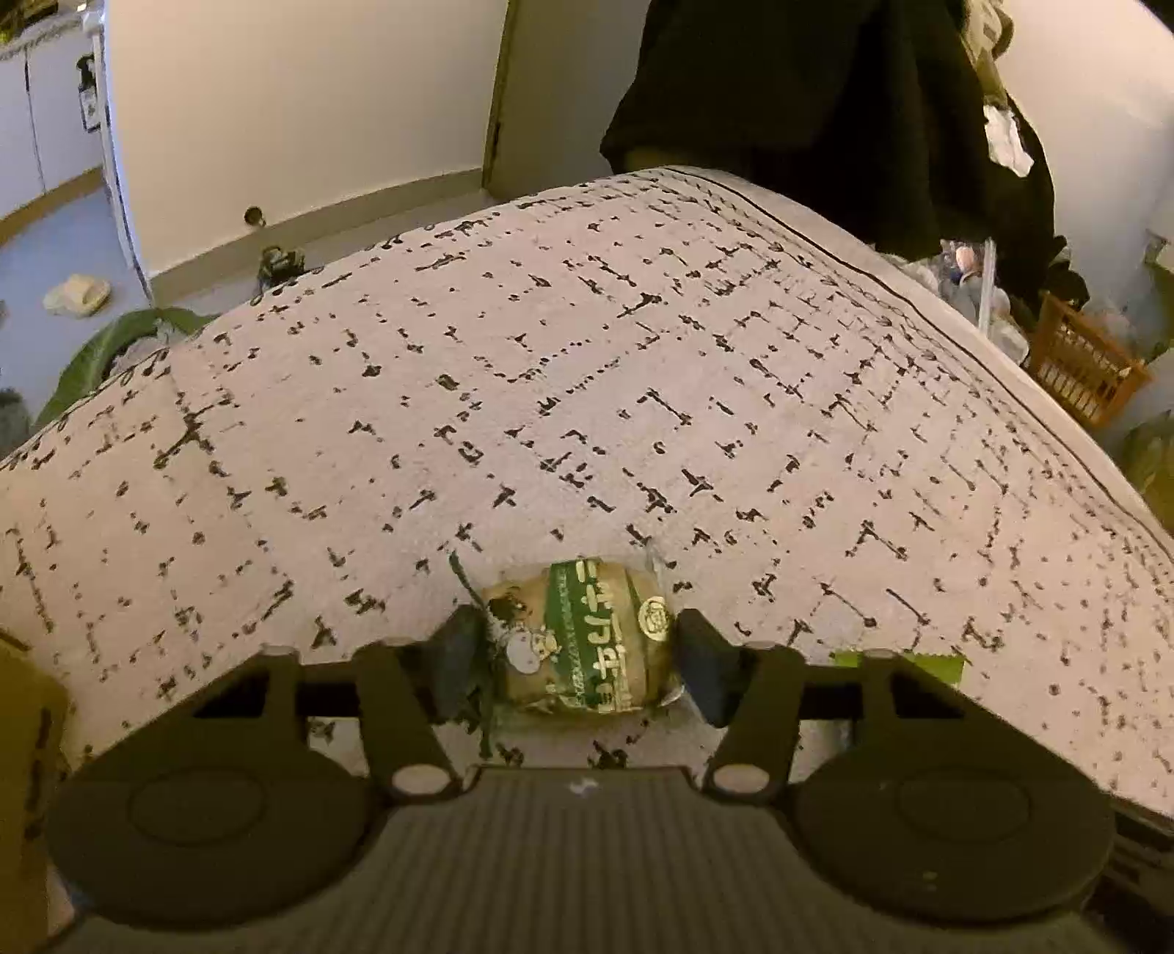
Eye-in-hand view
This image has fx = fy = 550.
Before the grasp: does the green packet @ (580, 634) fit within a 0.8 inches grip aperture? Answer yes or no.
No

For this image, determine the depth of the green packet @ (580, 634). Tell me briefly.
Maybe 5.3 inches.

